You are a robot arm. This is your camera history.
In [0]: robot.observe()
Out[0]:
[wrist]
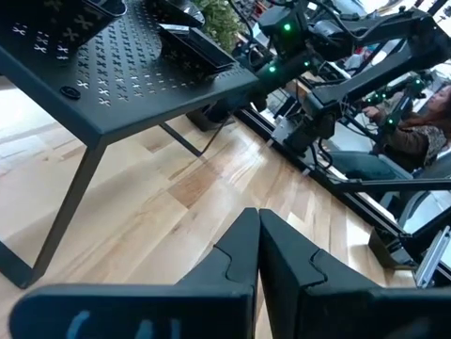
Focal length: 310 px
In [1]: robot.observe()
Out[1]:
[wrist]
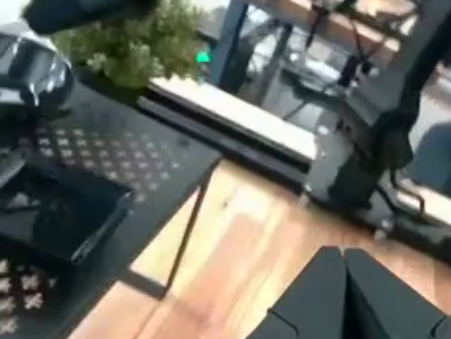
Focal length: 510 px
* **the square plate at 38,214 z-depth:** 25.9 centimetres
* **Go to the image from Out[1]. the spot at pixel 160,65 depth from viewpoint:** 56.0 centimetres
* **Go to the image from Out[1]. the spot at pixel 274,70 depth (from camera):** 286.3 centimetres
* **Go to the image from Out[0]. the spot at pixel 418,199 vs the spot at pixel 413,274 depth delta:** 131.5 centimetres
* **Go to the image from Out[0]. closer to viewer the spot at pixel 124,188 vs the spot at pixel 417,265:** The spot at pixel 124,188
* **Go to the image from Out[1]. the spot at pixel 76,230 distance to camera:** 25.8 centimetres
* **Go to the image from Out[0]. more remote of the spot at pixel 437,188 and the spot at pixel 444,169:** The spot at pixel 444,169
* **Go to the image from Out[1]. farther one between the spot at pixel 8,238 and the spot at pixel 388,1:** The spot at pixel 388,1
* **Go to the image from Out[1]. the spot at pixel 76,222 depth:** 26.3 centimetres
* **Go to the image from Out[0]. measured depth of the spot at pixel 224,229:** 39.7 centimetres
